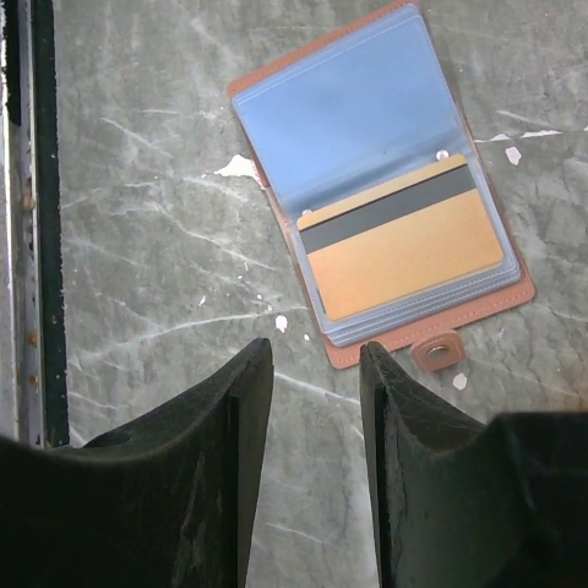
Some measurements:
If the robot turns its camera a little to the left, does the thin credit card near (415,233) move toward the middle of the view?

No.

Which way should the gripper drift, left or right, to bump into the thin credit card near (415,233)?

Right.

